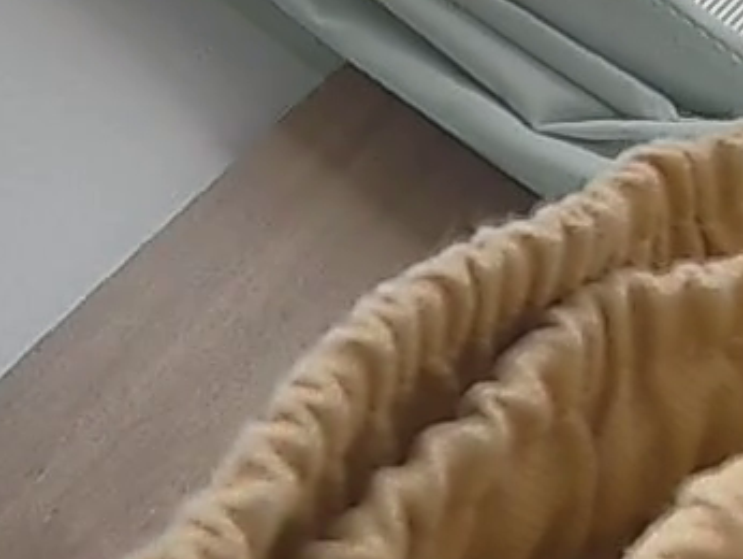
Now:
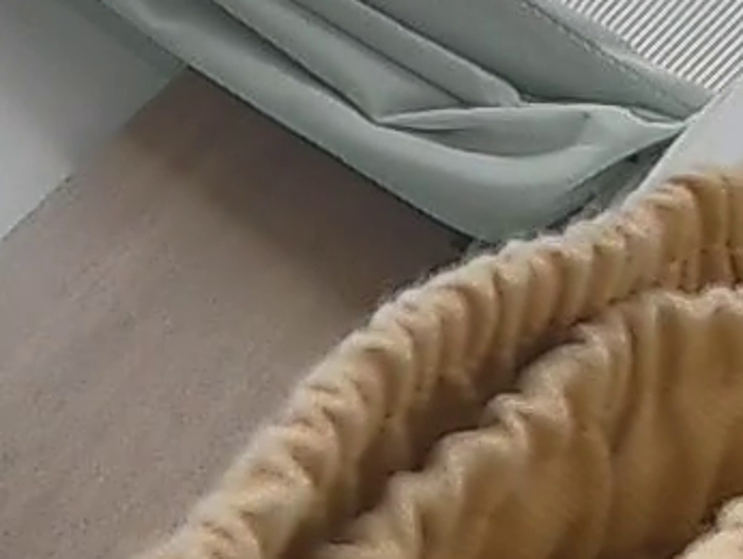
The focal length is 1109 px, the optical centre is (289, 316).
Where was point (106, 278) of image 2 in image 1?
[264, 269]
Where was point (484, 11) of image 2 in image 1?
[640, 21]
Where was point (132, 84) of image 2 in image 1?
[289, 78]
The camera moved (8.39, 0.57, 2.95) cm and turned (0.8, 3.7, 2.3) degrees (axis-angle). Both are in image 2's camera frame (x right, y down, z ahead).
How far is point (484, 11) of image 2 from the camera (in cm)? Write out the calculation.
In image 1: (640, 21)
Lens distortion: too large to triangulate
Depth: about 112.7 cm
